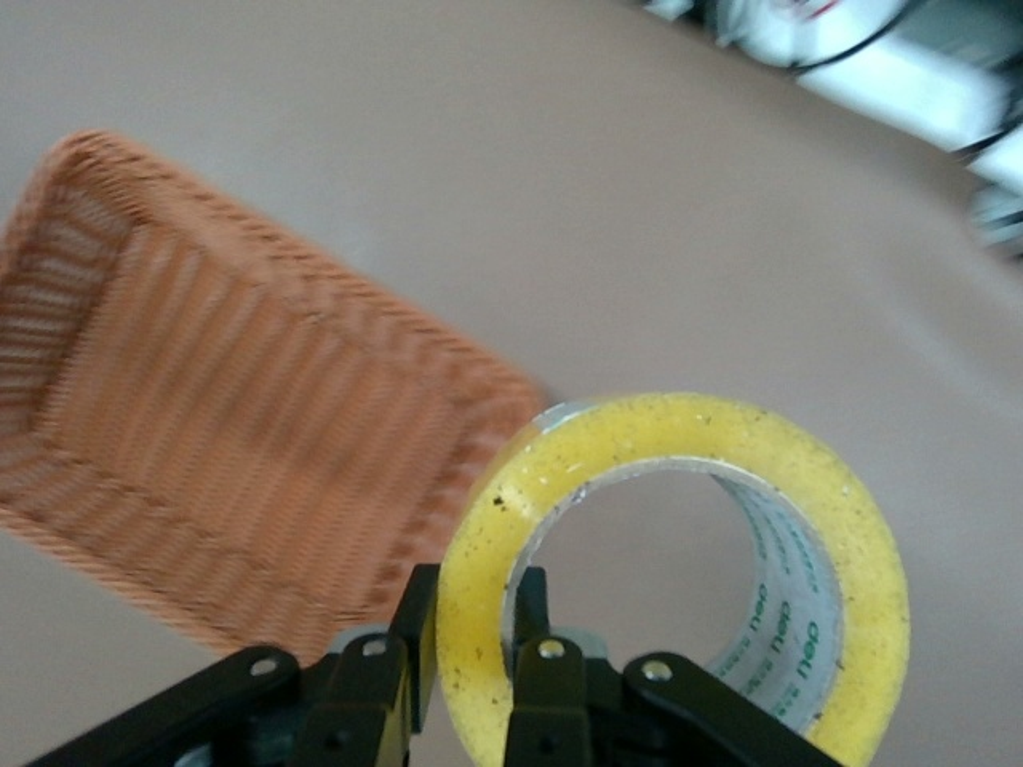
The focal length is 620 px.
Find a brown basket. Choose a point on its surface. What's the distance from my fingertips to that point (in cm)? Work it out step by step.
Where the fingertips would meet: at (477, 624), depth ≈ 16.4 cm
Brown basket: at (243, 435), depth ≈ 43.2 cm
Ahead = object depth - fingertip depth = 43.2 - 16.4 = 26.8 cm
Right of the fingertips ≈ -18.1 cm
Down from the fingertips ≈ -3.1 cm
Straight-line distance = √(ahead² + right² + down²) = √(26.8² + (-18.1)² + (-3.1)²) = 32.5 cm
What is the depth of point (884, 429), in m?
0.445
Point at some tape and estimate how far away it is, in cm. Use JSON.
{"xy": [819, 654], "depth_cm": 15.2}
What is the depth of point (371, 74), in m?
0.431
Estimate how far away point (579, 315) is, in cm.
43.7
